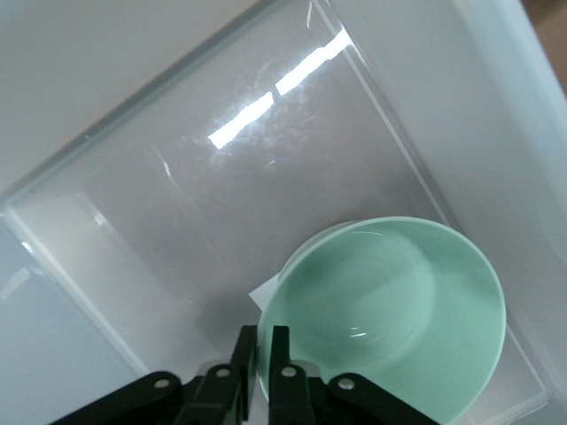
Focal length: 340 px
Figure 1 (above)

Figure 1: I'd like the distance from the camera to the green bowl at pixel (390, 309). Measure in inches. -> roughly 8.1 inches
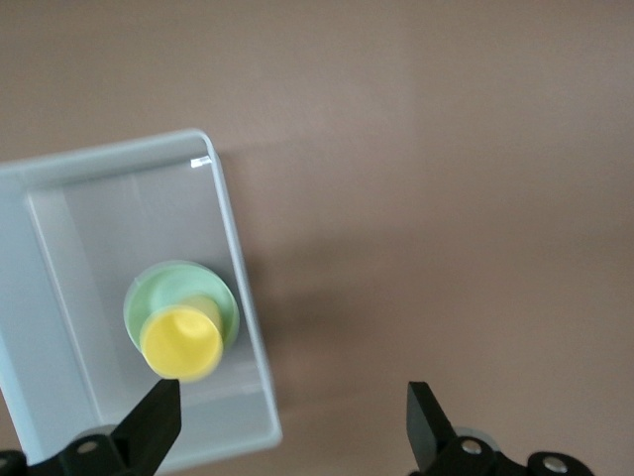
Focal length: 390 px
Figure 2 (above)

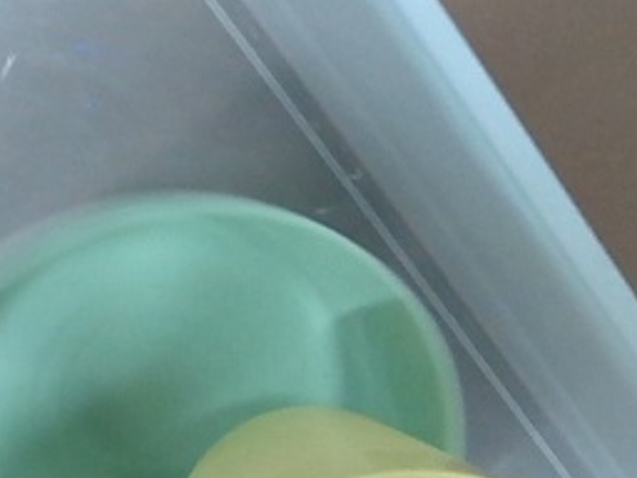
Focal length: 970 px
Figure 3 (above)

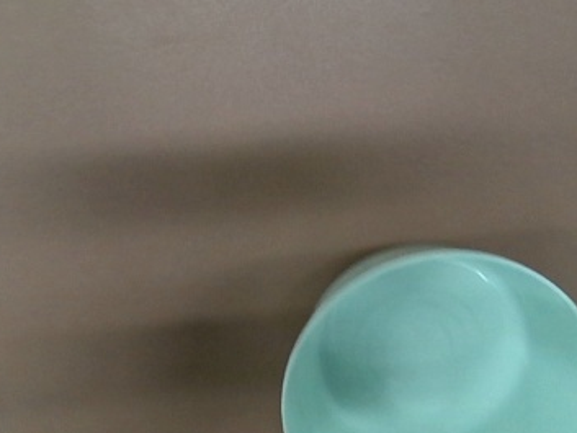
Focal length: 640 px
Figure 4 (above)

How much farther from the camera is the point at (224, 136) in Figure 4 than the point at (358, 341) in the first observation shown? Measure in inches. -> 1.6 inches
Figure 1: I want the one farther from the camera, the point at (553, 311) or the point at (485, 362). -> the point at (553, 311)
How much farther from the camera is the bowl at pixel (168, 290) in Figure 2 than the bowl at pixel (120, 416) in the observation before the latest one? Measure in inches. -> 8.9 inches
